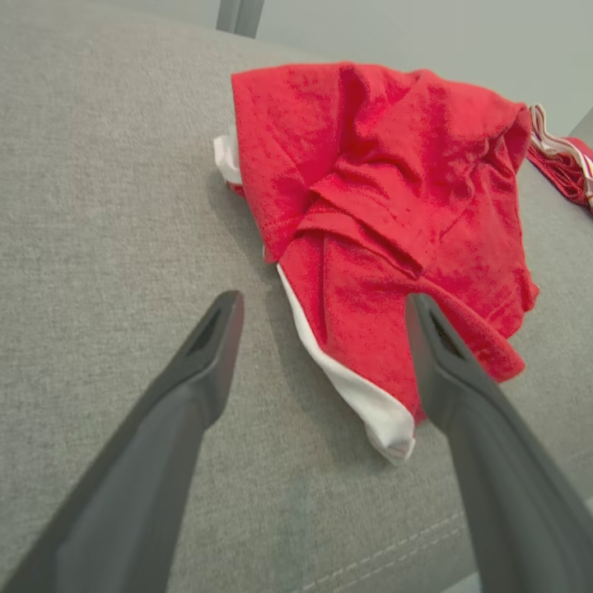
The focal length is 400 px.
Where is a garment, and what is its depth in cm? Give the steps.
Position in the image: (389, 207)
Endpoints: (369, 66), (385, 455)
Span in the image = √((385 - 369)² + (455 - 66)²) = 389 px
True span ≈ 17.4 cm
Distance = focal length × true span / span in the image = 400 × 17.4 / 389 = 17.9 cm
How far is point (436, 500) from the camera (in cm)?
18.0
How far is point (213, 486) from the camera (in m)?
0.14
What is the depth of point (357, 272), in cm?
16.6
